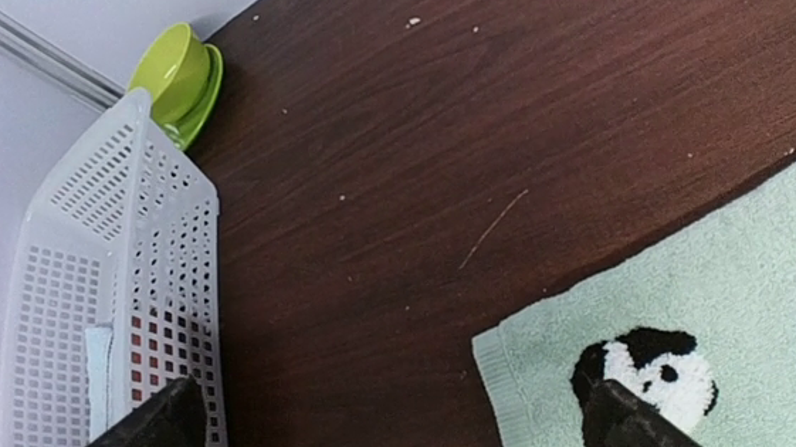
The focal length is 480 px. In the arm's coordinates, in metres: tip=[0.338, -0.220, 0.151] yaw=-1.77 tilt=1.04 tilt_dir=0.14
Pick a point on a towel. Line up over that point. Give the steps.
Towel: pixel (710, 322)
Spot straight below the gripper: (539, 409)
Gap right in the image ≈ 0.084 m
Gap up in the image ≈ 0.026 m
Image right, in the arm's axes = (cos(yaw), sin(yaw)) = (cos(-1.77), sin(-1.77)) = (-0.198, -0.980)
Image up, in the arm's axes = (-sin(yaw), cos(yaw)) = (0.980, -0.198)
Move = gap right × image right + gap up × image up = 0.084 × (-0.198, -0.980) + 0.026 × (0.980, -0.198) = (0.009, -0.087) m
Target = tip + move = (0.338, -0.220) + (0.009, -0.087) = (0.347, -0.307) m
Distance to move = √(0.009² + (-0.087)²) = 0.087 m
Lined up before the move (within 0.02 m)? 0.087 ≥ 0.02, so no
